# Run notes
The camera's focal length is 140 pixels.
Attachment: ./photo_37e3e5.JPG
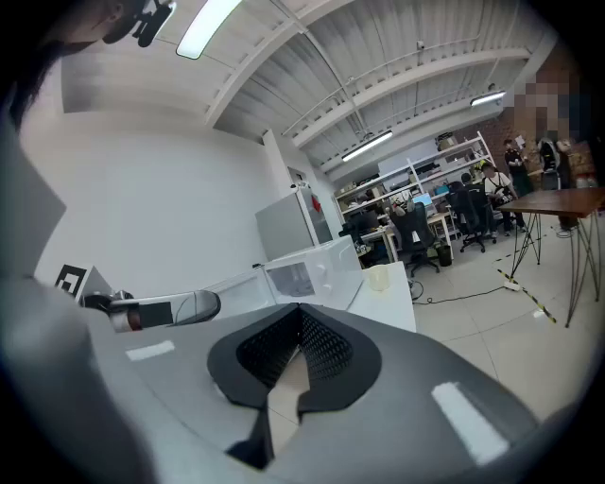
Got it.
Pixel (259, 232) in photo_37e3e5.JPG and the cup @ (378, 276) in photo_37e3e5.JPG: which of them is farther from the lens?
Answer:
pixel (259, 232) in photo_37e3e5.JPG
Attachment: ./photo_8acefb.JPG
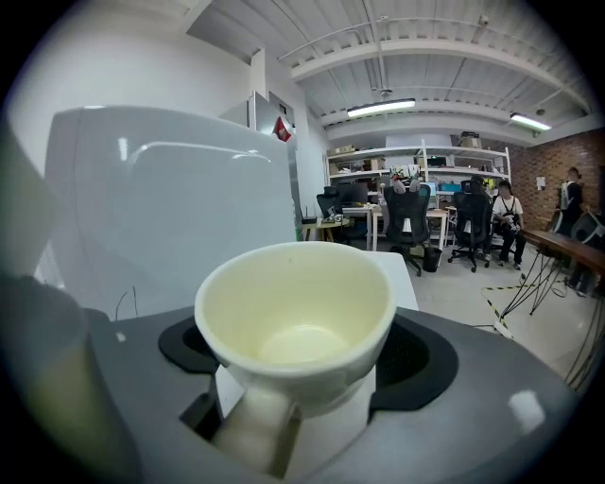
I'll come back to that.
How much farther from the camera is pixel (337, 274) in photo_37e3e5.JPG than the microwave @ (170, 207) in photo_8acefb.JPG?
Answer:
0.361 m
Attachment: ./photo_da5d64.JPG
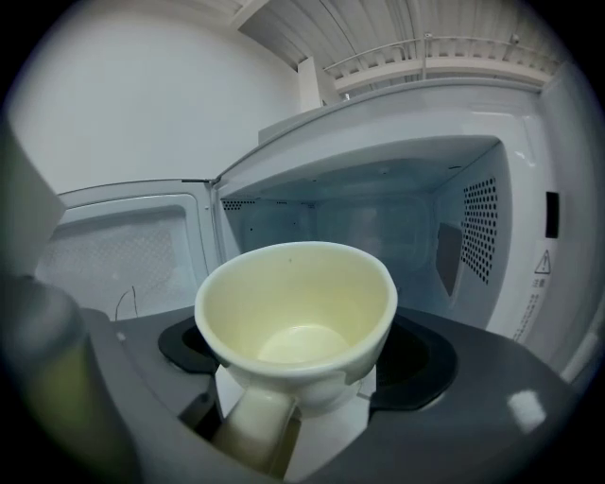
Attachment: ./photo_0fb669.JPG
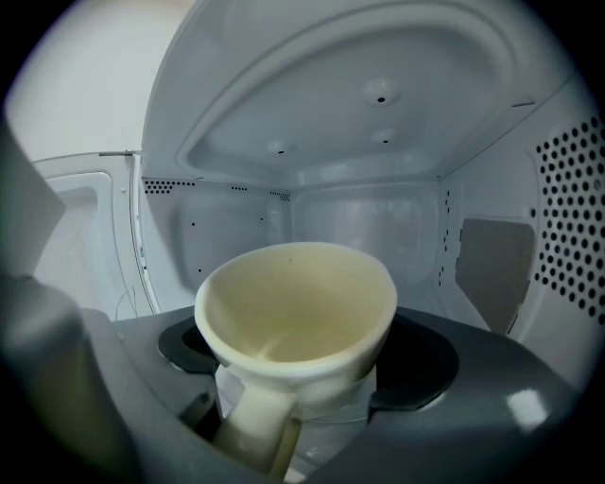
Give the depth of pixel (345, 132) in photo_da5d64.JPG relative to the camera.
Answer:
0.060 m
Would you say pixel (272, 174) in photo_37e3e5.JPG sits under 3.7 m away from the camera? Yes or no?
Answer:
yes
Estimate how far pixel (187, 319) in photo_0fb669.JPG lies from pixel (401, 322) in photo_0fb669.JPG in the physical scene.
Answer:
0.103 m
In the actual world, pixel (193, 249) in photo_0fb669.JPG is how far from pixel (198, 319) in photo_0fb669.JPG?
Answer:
0.122 m
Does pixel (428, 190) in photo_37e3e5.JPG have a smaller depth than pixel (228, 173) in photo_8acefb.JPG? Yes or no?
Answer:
no
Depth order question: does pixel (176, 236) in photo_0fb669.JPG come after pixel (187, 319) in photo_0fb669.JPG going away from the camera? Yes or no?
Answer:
yes
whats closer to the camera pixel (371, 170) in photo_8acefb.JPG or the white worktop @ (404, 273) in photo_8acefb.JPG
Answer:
the white worktop @ (404, 273) in photo_8acefb.JPG
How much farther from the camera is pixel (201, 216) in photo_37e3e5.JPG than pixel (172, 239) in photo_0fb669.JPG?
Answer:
0.833 m
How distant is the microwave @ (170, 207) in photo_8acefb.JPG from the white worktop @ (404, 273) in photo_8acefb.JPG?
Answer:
0.329 m
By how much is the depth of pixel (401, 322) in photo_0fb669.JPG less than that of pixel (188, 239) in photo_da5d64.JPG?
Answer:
0.097 m
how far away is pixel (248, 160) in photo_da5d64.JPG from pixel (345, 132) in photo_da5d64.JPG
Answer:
0.089 m
